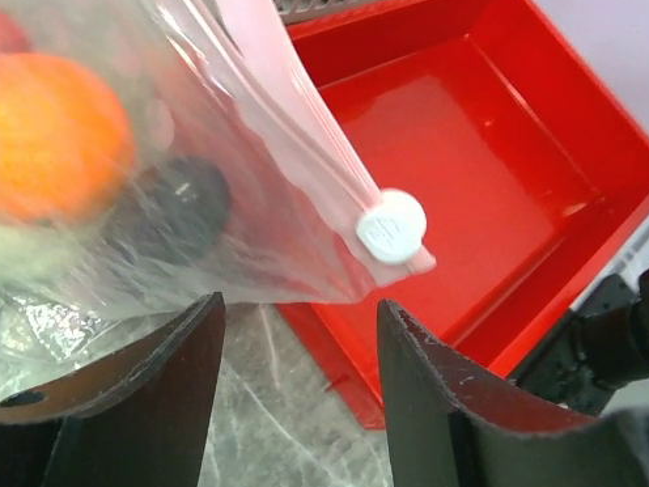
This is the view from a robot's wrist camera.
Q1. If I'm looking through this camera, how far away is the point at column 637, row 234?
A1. 22.8 inches

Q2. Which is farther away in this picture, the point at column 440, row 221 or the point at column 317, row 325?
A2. The point at column 440, row 221

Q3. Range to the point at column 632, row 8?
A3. 22.6 inches

